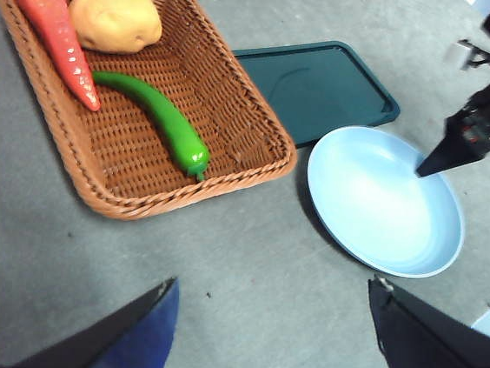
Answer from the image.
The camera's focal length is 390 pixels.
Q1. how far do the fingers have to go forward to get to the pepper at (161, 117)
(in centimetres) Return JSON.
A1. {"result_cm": 26.2}

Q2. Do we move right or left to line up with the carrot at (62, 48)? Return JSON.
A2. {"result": "left"}

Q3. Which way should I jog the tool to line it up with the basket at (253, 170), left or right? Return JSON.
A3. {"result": "left"}

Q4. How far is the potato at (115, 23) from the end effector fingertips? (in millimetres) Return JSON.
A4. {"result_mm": 363}

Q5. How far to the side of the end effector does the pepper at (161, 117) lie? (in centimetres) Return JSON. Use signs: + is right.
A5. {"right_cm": -10.8}

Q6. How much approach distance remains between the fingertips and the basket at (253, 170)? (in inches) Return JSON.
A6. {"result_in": 8.6}

